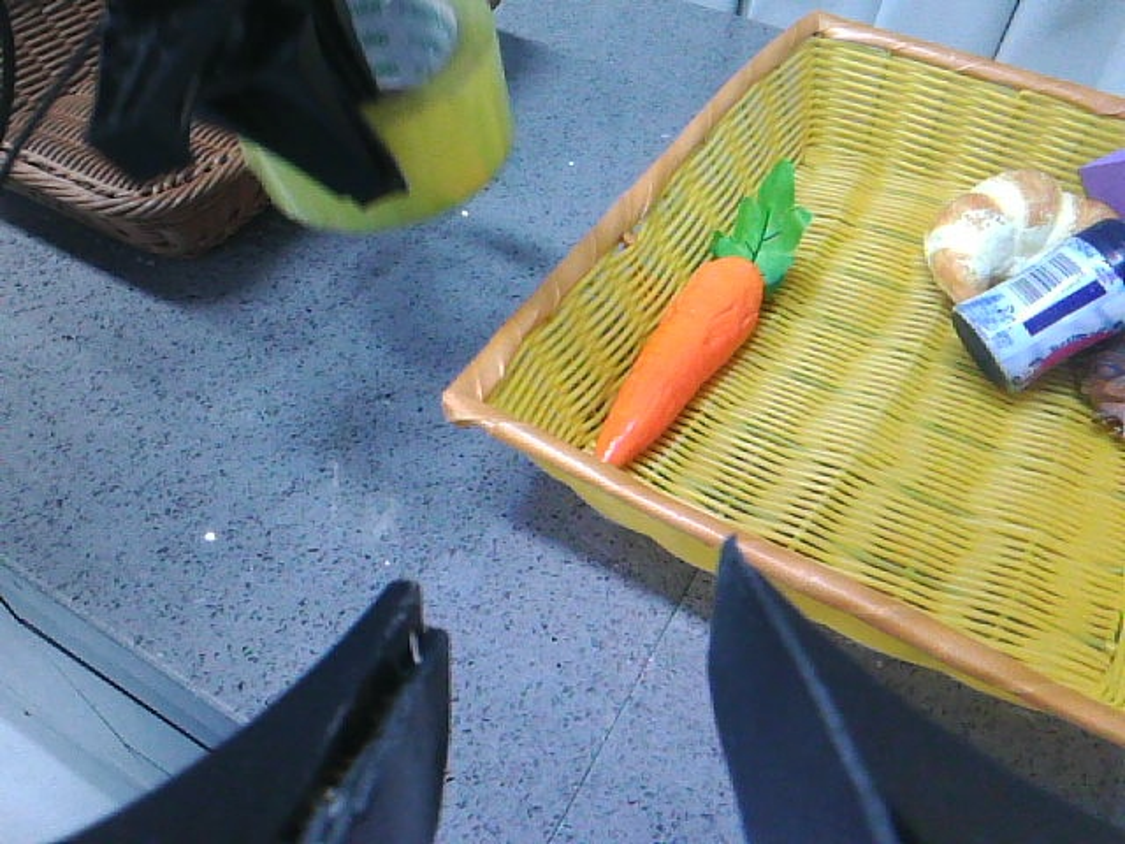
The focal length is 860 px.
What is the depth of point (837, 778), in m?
0.068
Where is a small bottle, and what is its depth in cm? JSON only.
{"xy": [1057, 308], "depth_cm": 38.1}
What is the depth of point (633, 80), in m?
0.624
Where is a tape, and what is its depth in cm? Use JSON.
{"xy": [443, 127], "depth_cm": 30.7}
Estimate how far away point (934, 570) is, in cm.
34.4
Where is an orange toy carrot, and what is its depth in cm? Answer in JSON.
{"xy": [709, 320], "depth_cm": 39.1}
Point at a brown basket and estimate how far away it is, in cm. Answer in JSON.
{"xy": [185, 211], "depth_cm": 40.9}
